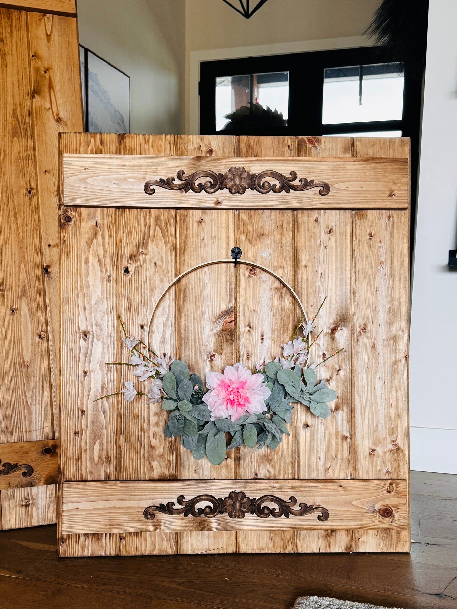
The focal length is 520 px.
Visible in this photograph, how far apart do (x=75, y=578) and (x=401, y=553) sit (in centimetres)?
78

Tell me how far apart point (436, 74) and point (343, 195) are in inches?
33.0

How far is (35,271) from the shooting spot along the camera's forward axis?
4.75 feet

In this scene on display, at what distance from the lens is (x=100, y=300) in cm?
129

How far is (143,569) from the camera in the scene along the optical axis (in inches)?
47.1

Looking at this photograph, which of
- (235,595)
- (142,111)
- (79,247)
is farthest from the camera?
(142,111)

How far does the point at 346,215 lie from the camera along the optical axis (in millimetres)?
1305

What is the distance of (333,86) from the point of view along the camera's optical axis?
355 cm

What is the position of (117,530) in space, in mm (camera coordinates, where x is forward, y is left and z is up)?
(1257, 269, -546)

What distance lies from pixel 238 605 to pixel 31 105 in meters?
1.35

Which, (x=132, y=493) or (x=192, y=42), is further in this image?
(x=192, y=42)

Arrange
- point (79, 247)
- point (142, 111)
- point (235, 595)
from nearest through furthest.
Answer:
point (235, 595), point (79, 247), point (142, 111)

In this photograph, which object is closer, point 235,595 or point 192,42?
point 235,595

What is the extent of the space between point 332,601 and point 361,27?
349cm

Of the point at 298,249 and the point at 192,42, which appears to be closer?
the point at 298,249

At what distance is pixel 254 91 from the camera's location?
378 cm

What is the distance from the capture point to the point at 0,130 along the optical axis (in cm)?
142

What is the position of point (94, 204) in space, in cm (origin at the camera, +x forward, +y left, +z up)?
(127, 33, 24)

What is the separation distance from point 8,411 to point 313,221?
0.96m

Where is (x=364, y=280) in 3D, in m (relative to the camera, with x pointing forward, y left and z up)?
(1.31, -0.34, 0.06)

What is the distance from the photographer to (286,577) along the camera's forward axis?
1.16 meters

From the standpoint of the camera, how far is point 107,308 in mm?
1287

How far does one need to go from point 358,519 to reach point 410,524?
7.5 inches
